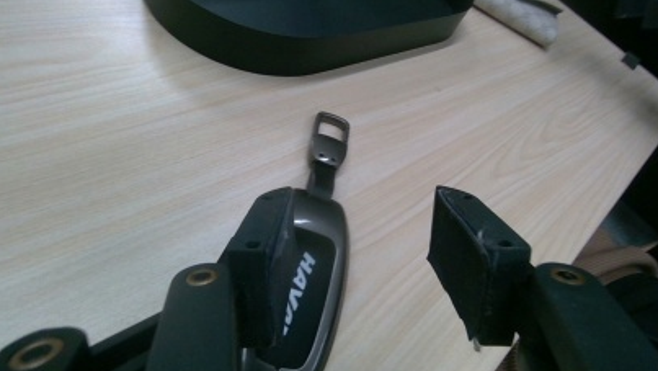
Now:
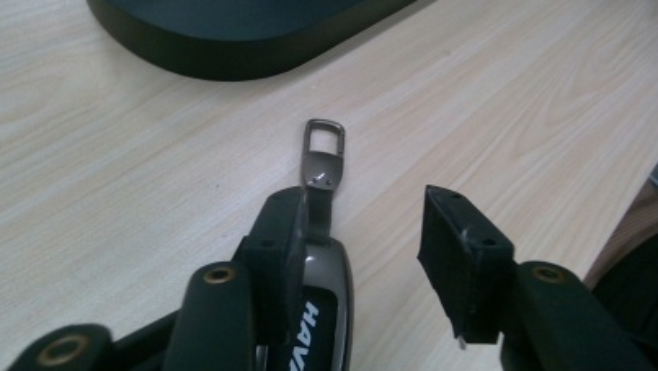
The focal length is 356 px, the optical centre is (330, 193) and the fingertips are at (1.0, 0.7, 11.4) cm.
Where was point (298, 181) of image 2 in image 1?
[305, 158]
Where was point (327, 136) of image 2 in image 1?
[333, 129]
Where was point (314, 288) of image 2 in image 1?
[314, 236]
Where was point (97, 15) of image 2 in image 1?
[149, 1]
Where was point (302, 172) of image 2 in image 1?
[310, 150]
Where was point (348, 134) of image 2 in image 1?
[352, 132]
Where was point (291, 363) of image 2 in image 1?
[287, 307]
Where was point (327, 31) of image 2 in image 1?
[342, 47]
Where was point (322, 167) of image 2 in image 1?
[328, 147]
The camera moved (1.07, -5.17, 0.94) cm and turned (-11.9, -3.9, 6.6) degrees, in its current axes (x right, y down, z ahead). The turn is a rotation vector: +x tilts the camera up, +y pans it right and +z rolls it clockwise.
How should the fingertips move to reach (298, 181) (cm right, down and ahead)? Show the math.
Same point in image 1: (305, 158)
Lens distortion: small
Without the rotation = (305, 158) rotated by (11.9, 3.9, -6.6) degrees = (320, 83)
Parallax in y = 83 - 181 = -98 px
Pixels from centre = 83 - 193 = -110 px
Depth = (focal length * move down - pixels from centre * move ahead) / parallax = (356 * (-5.17) - (-110) * 0.94) / (-98) = (-1840.52 - (-103.4)) / (-98) = -1737.12 / (-98) = 17.7 cm
Right of the camera = (x - centre x) * depth / focal length = (298 - 330) * 17.7 / 356 = -1.6 cm
Down from the camera = (y - centre y) * depth / focal length = (181 - 193) * 17.7 / 356 = -0.6 cm
Offset = (right, down, depth) - fingertips = (-1.6, -0.6, 17.7) - (1.0, 0.7, 11.4) = (-2.6, -1.3, 6.3) cm
If I closed now, would that point be between the fingertips? no
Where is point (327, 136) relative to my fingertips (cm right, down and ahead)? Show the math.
Same point in image 1: (333, 129)
Lens distortion: small
Without the rotation = (333, 129) rotated by (11.9, 3.9, -6.6) degrees = (346, 47)
Parallax in y = 47 - 136 = -89 px
Pixels from centre = 47 - 193 = -146 px
Depth = (focal length * move down - pixels from centre * move ahead) / parallax = (356 * (-5.17) - (-146) * 0.94) / (-89) = (-1840.52 - (-137.24)) / (-89) = -1703.28 / (-89) = 19.1 cm
Right of the camera = (x - centre x) * depth / focal length = (327 - 330) * 19.1 / 356 = -0.2 cm
Down from the camera = (y - centre y) * depth / focal length = (136 - 193) * 19.1 / 356 = -3.1 cm
Offset = (right, down, depth) - fingertips = (-0.2, -3.1, 19.1) - (1.0, 0.7, 11.4) = (-1.2, -3.8, 7.7) cm
If I closed now, would that point be between the fingertips? no
